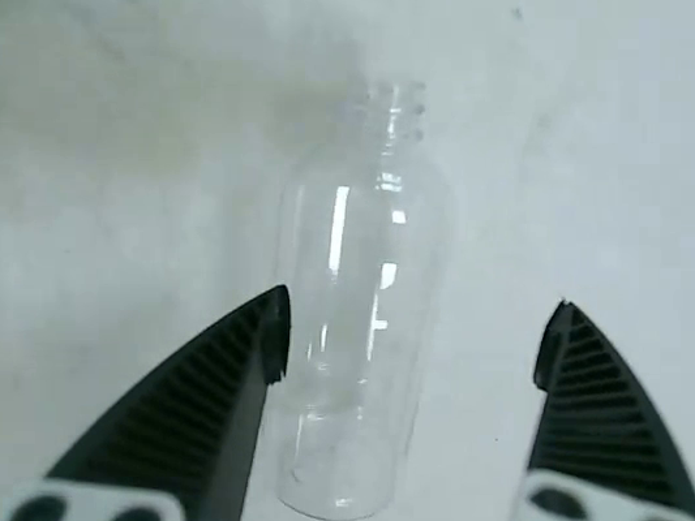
the spot at column 583, row 506 distance from viewpoint (cm) ... 7.7
distance from camera to the spot at column 275, row 21 (cm) ... 15.2
further back: the spot at column 487, row 113 or the spot at column 423, row 408 ... spot at column 423, row 408
depth of the capless bottle seen at column 365, row 366 (cm) ... 19.3
depth of the spot at column 635, row 352 (cm) ... 20.8
the spot at column 394, row 121 depth from viewpoint (cm) ... 16.7
